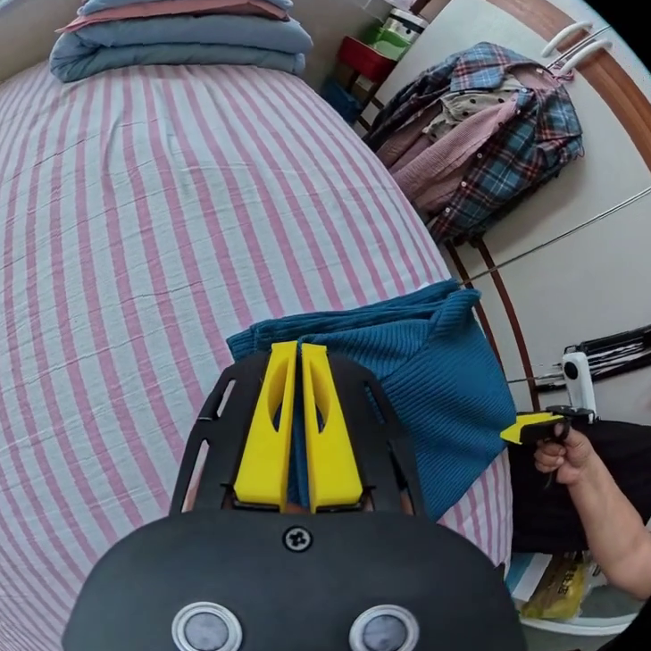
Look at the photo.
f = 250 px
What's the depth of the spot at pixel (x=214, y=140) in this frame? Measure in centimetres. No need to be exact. 31 cm.
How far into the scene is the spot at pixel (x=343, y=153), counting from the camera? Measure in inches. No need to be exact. 17 in.
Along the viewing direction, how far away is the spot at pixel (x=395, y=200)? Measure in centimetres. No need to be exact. 44 cm.
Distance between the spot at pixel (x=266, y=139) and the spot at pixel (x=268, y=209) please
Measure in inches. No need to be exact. 6 in.
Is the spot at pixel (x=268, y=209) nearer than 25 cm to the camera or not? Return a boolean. False
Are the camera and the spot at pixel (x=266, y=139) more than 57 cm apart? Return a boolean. False
